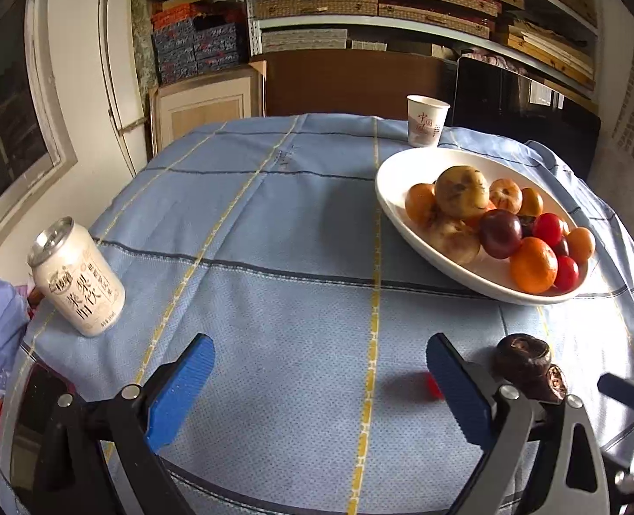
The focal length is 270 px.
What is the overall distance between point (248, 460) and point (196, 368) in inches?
2.97

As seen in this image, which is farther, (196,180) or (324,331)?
(196,180)

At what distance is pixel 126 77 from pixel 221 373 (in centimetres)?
152.1

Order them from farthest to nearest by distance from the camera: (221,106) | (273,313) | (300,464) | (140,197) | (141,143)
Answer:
(141,143)
(221,106)
(140,197)
(273,313)
(300,464)

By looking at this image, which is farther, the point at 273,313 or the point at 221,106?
the point at 221,106

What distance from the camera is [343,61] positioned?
0.952m

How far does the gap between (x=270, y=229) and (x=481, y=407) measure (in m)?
0.226

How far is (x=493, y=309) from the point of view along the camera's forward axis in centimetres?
17.9

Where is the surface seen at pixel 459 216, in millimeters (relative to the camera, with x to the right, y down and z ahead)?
(111, -33, 187)

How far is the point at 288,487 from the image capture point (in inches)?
4.11

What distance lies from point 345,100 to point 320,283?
113.9 cm

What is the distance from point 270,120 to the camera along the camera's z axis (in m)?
0.507

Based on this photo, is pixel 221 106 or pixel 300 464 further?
pixel 221 106

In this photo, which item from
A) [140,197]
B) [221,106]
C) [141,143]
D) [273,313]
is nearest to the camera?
[273,313]

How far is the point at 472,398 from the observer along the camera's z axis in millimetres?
66

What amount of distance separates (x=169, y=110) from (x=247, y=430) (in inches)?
57.52

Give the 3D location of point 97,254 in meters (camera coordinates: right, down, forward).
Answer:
(-0.177, -0.004, 0.162)

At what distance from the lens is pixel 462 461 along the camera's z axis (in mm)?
105

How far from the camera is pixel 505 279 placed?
189 millimetres

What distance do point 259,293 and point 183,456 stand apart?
0.132m

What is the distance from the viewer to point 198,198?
0.979ft

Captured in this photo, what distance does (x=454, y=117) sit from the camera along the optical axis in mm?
961

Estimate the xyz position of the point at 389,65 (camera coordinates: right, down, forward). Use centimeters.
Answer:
(31.6, -85.1, 92.8)
